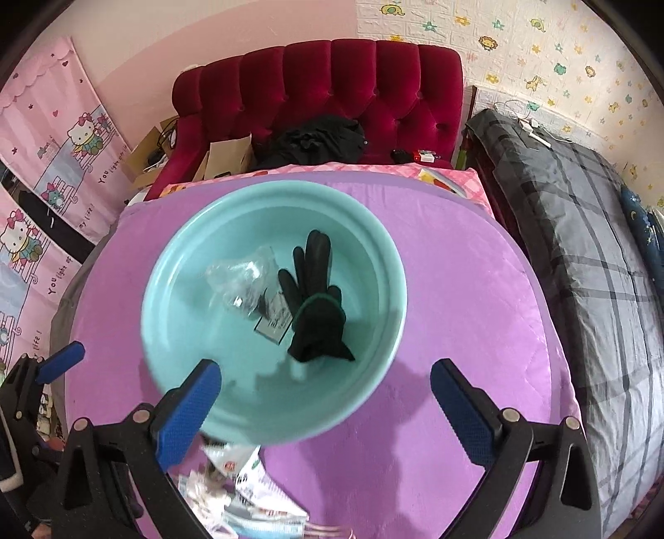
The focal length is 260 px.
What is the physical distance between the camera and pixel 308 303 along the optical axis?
25.9 centimetres

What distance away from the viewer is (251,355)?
28.4 cm

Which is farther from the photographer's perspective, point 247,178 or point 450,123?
point 450,123

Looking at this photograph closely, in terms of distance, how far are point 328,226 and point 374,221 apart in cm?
6.1

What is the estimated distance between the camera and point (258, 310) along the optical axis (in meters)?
0.306

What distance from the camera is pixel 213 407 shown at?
7.82 inches

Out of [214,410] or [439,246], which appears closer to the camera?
[214,410]

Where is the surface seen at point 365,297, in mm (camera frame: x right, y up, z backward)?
(38, -9, -261)

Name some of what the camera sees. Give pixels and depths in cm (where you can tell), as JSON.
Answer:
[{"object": "purple tablecloth", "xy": [469, 315], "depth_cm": 27.2}, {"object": "clear plastic packet", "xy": [241, 278]}, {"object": "black glove", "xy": [318, 315], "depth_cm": 25.3}, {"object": "teal basin", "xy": [166, 357], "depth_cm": 21.5}, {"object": "grey plaid blanket", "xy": [581, 232]}]

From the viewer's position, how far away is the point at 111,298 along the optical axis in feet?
1.111

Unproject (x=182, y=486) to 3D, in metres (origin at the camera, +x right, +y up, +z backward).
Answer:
(-0.184, -0.250, -0.210)

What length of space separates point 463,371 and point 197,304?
1.066 ft

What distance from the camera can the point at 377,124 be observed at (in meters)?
0.839

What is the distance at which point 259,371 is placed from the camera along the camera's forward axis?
274 mm

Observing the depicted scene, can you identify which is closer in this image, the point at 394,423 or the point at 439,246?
the point at 394,423

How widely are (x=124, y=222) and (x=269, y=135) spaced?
2.352 feet

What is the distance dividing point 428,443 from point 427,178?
0.414 meters

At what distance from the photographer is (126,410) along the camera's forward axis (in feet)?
0.855
